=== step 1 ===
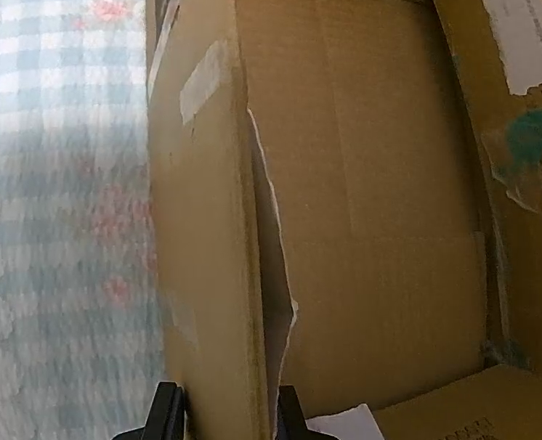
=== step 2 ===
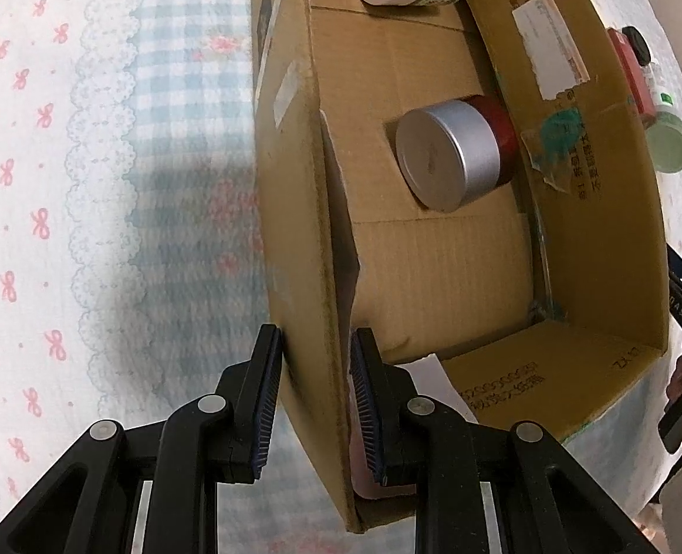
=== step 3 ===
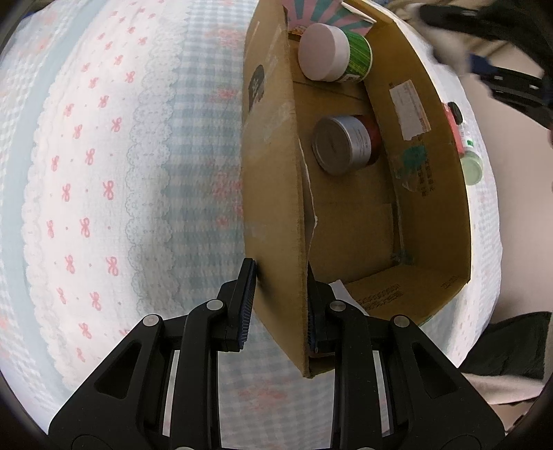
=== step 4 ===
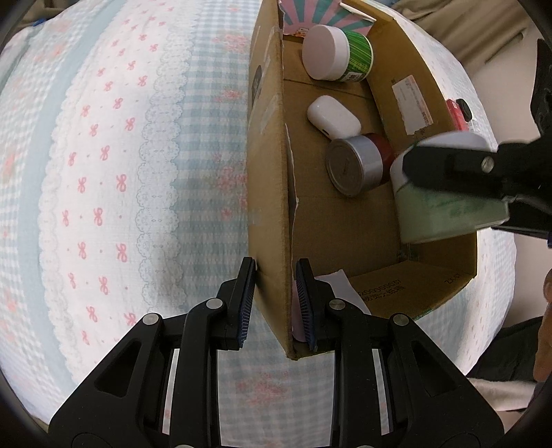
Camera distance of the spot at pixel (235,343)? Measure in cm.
Approx. 7.2 cm.
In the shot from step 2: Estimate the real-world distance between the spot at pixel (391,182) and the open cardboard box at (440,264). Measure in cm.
Approx. 5.8 cm.
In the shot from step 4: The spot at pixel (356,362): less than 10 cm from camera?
Yes.
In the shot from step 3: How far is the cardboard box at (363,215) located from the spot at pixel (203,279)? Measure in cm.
Approx. 16.5 cm.
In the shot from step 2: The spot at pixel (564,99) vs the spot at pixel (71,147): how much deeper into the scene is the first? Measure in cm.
Approx. 3.4 cm.
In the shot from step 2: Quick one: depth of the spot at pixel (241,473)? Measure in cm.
Approx. 7.4 cm.
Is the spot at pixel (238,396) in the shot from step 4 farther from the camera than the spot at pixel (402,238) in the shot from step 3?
No.
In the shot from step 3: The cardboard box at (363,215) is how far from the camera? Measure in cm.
Approx. 20.7 cm.
